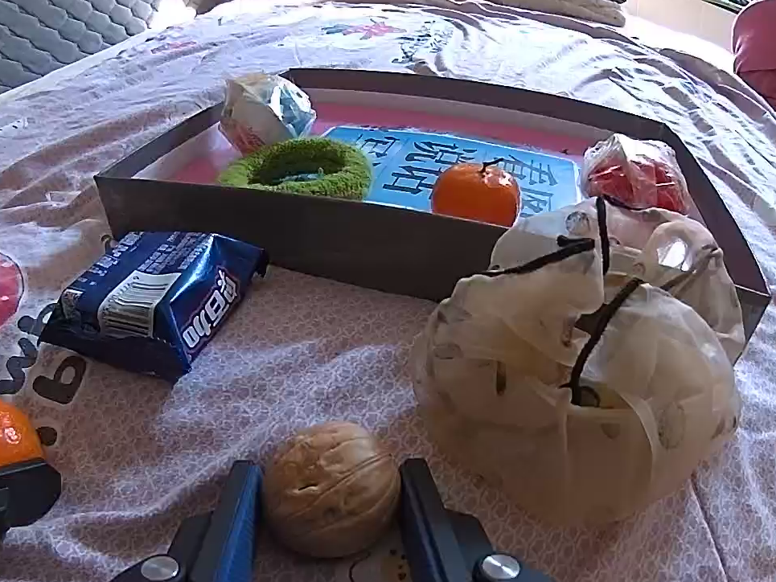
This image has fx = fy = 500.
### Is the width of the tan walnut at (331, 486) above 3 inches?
no

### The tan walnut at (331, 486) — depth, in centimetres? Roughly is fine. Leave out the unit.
10

